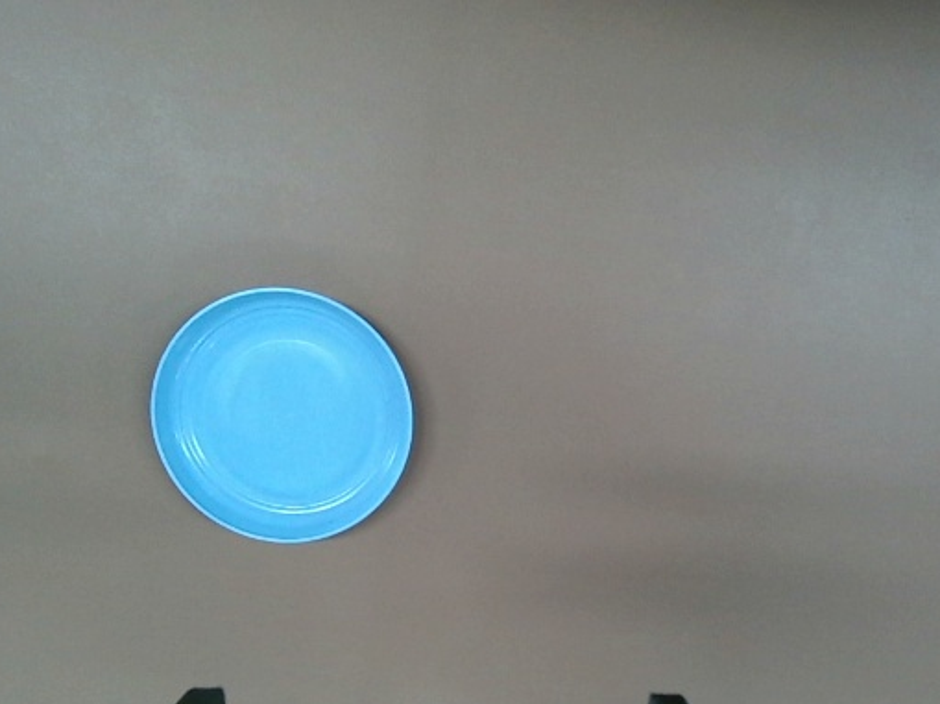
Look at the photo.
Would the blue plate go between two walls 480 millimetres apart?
Yes.
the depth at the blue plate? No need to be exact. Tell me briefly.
Looks like 560 millimetres.
